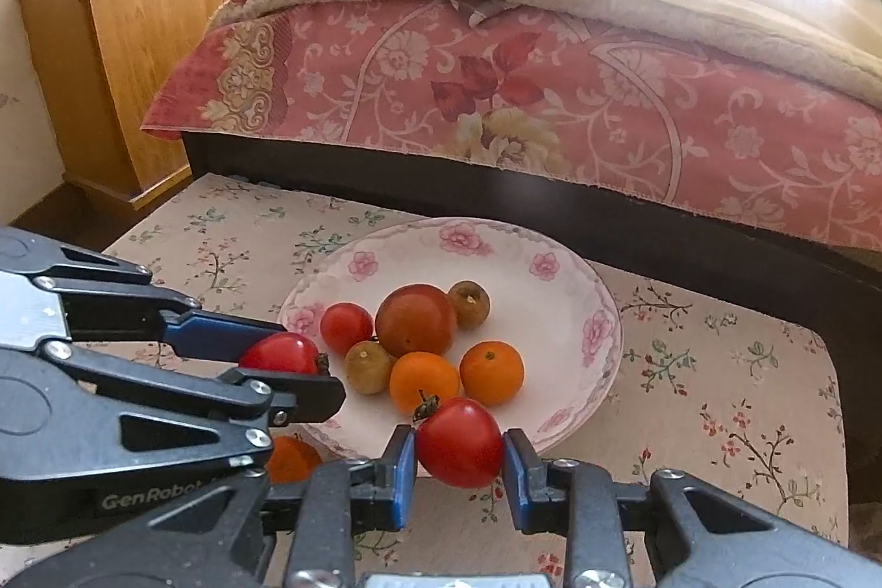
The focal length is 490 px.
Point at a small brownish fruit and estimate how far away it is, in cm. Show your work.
Pixel: (471, 305)
Opposite edges: (463, 281), (478, 326)
Size in pixels = √((478 − 463)² + (326 − 281)²) = 47 px
Physical size ≈ 2.6 cm
Distance from the camera = focal length × physical size ÷ size in pixels = 490 × 2.6 ÷ 47 = 27.1 cm
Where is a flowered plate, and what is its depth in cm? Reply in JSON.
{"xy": [554, 307], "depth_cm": 27.5}
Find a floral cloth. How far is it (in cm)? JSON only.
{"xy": [727, 392], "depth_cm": 23.8}
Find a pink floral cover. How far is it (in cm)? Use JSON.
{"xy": [698, 129], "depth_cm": 24.8}
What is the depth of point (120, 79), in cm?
58.5
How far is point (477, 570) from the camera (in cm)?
18.7
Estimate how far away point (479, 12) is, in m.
0.277
